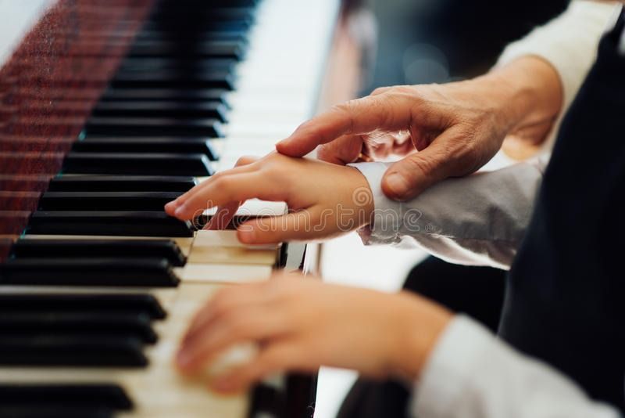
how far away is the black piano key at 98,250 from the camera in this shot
approximately 47.4 cm
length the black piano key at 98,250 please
approximately 9.1 cm
